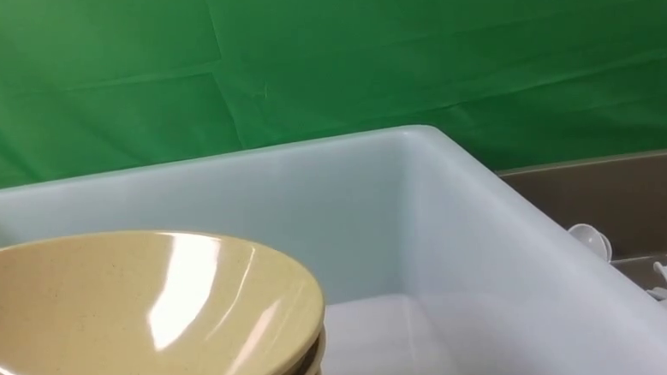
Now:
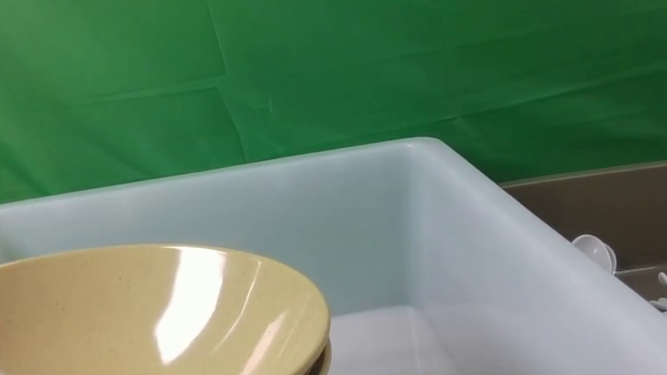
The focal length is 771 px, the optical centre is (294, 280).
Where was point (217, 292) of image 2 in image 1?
[211, 279]
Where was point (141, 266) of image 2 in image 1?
[135, 253]
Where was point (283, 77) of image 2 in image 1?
[279, 63]
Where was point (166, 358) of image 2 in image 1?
[159, 344]
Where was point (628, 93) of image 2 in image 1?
[625, 82]
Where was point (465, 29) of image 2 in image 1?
[462, 16]
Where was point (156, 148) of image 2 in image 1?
[150, 134]
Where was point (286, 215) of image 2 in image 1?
[281, 202]
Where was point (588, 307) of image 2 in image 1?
[584, 295]
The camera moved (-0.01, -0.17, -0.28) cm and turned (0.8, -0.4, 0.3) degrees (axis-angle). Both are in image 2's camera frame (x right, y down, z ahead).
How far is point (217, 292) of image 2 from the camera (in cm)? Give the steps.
In image 1: (211, 279)
Lens distortion: small
With the camera's turn undone = (211, 279) rotated by (-0.8, 0.4, -0.3) degrees = (216, 290)
Disparity in y = 290 - 292 = -2 px, too small to triangulate
Depth ≈ 44.2 cm
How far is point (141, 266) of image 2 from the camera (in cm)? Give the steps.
In image 1: (135, 253)
Lens distortion: small
With the camera's turn undone = (135, 253) rotated by (-0.8, 0.4, -0.3) degrees = (141, 265)
Disparity in y = 265 - 266 = -1 px, too small to triangulate
Depth ≈ 46.8 cm
